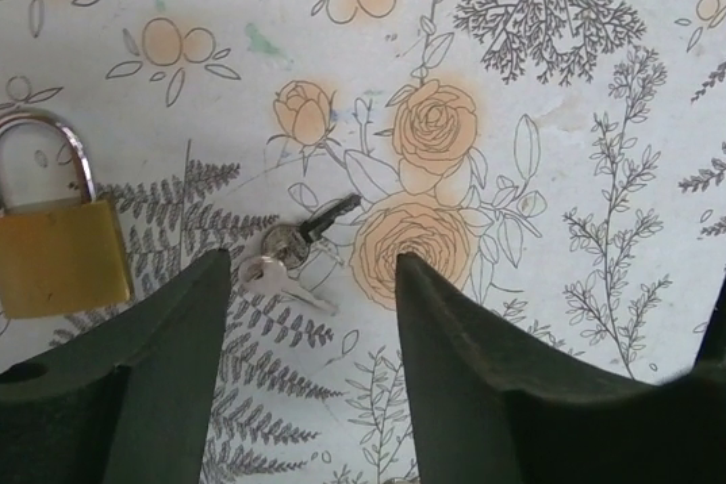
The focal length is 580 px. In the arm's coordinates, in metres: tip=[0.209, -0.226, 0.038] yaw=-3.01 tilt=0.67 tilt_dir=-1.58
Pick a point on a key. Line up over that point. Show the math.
Key: at (294, 242)
Where the gripper would land: (303, 227)
Error right in the image ≈ -0.003 m
Error up in the image ≈ -0.006 m
Image right, in the arm's axes = (cos(yaw), sin(yaw)) = (cos(-3.01), sin(-3.01)) = (-0.991, -0.131)
Image up, in the arm's axes = (-sin(yaw), cos(yaw)) = (0.131, -0.991)
Move = error right × image right + error up × image up = -0.003 × (-0.991, -0.131) + (-0.006) × (0.131, -0.991) = (0.002, 0.006) m
Goal = tip + move = (0.209, -0.226) + (0.002, 0.006) = (0.211, -0.220) m
Distance to move = √(0.002² + 0.006²) = 0.006 m
Lined up before the move (within 0.02 m)? 0.006 < 0.02, so yes
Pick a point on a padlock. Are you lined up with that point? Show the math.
Padlock: at (50, 252)
Where the gripper would land: (303, 227)
Error right in the image ≈ -0.071 m
Error up in the image ≈ -0.002 m
Image right, in the arm's axes = (cos(yaw), sin(yaw)) = (cos(-3.01), sin(-3.01)) = (-0.991, -0.131)
Image up, in the arm's axes = (-sin(yaw), cos(yaw)) = (0.131, -0.991)
Move = error right × image right + error up × image up = -0.071 × (-0.991, -0.131) + (-0.002) × (0.131, -0.991) = (0.070, 0.011) m
Goal = tip + move = (0.209, -0.226) + (0.070, 0.011) = (0.279, -0.215) m
Distance to move = √(0.070² + 0.011²) = 0.071 m
Lined up (within 0.02 m)? 0.071 ≥ 0.02, so no
